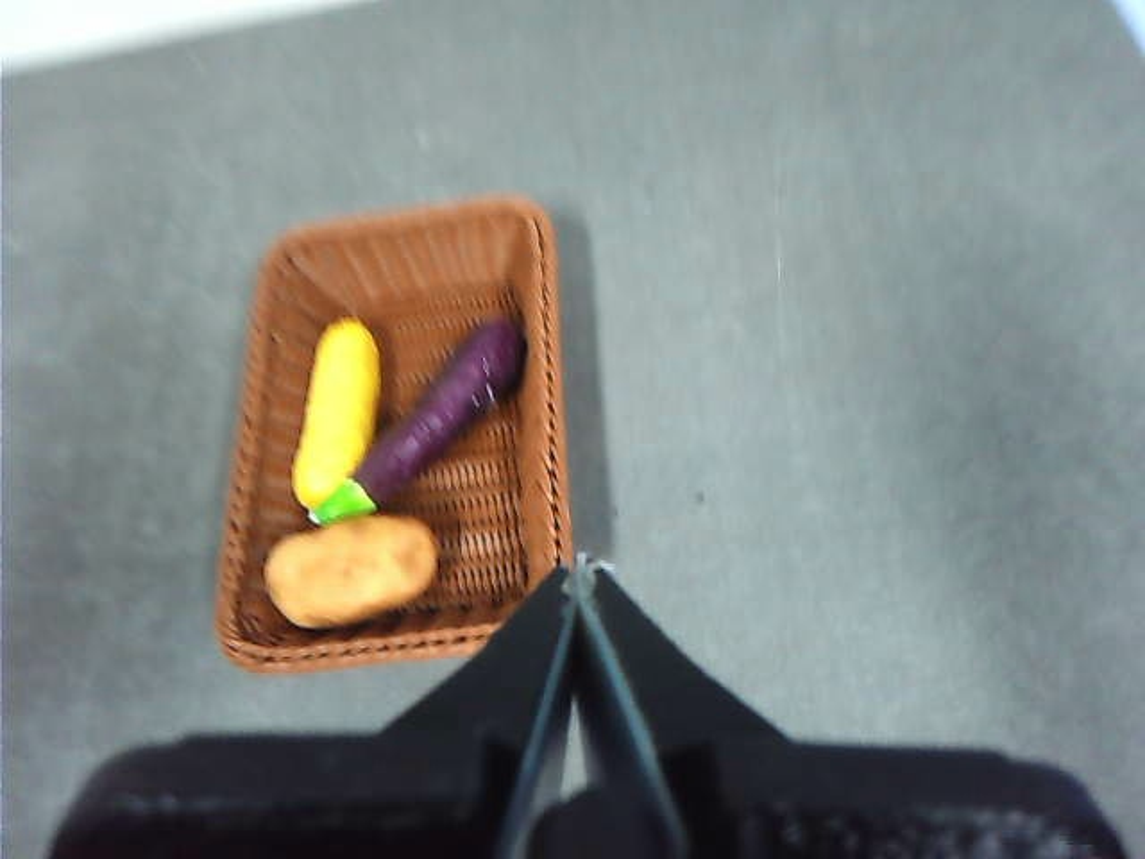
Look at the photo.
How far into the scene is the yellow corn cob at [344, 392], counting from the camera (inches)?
19.3 in
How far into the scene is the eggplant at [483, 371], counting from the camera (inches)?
19.1 in
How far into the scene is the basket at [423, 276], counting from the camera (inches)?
21.8 in
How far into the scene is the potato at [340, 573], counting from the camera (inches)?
16.7 in
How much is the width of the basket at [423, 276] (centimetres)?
18.9 cm
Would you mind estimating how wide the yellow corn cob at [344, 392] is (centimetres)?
4.1 cm
